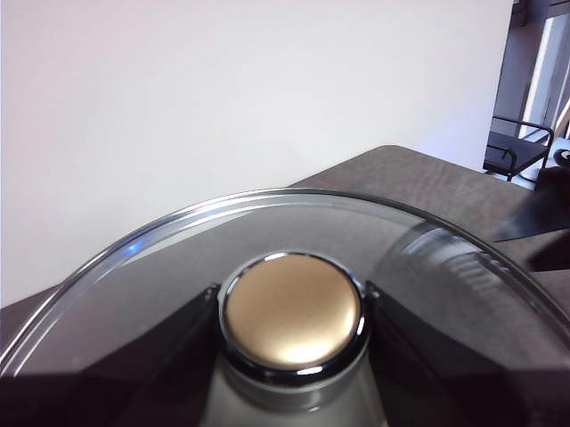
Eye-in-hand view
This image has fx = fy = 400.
Question: Between the point at (198, 164) and the point at (141, 18), which is further from where the shot was taken?
Answer: the point at (198, 164)

Question: What depth would a depth sensor at the camera report for the point at (18, 360)?
Answer: approx. 147 millimeters

Question: I want to know how far the point at (218, 71) is from the camera.
Answer: approx. 796 millimeters

